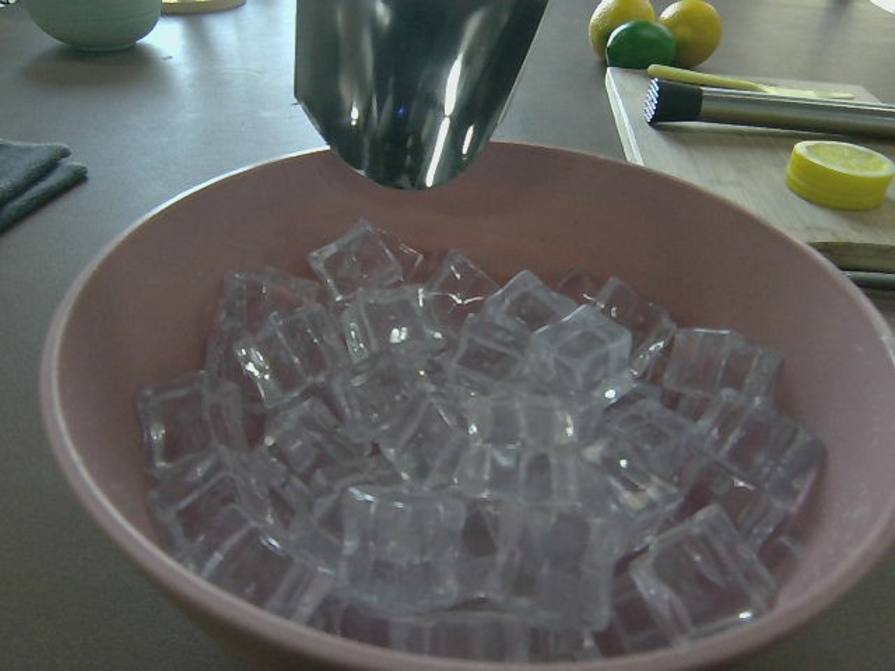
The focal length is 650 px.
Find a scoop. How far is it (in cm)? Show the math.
Position in the image: (406, 83)
Edges: (295, 94), (509, 94)
Size in pixels = 509 − 295 = 214 px
Actual size ≈ 7.5 cm
Depth = focal length × actual size ÷ size in pixels = 650 × 7.5 ÷ 214 = 22.8 cm
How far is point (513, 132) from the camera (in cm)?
51.9
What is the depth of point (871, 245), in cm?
36.1
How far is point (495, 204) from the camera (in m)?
0.252
